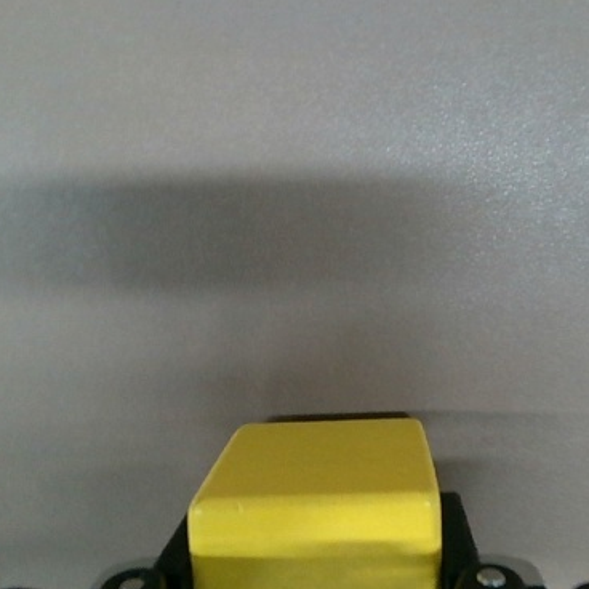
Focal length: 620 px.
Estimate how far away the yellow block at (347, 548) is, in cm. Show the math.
Real span ≈ 4.9 cm
Edges: (191, 548), (439, 548)
Apparent span = 439 - 191 = 248 px
Distance from the camera = focal length × real span / apparent span = 620 × 4.9 / 248 = 12.2 cm
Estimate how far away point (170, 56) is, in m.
0.16
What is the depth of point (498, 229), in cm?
16.4
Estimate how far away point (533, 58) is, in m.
0.16
